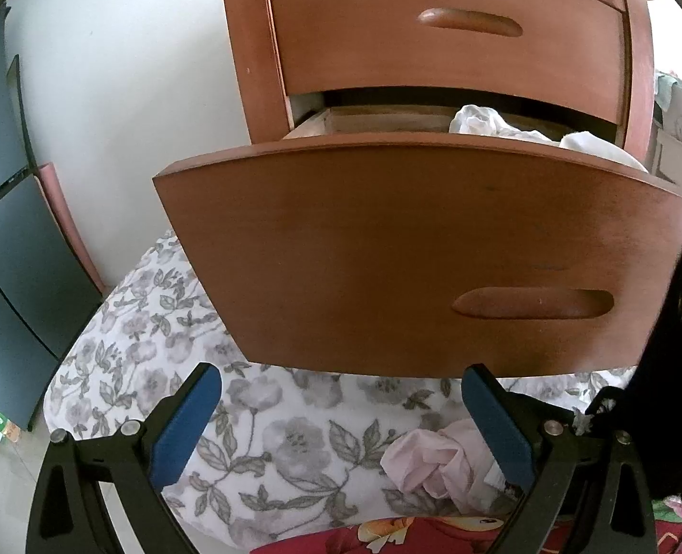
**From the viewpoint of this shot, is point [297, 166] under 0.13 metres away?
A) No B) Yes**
B

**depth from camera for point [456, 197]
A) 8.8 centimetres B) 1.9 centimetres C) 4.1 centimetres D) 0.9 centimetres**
A

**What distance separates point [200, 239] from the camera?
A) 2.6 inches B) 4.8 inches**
B

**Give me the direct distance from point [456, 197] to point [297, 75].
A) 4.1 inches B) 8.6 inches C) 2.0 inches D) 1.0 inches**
B

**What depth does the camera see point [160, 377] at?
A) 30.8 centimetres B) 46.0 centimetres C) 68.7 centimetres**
A

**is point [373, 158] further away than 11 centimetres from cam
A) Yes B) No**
B

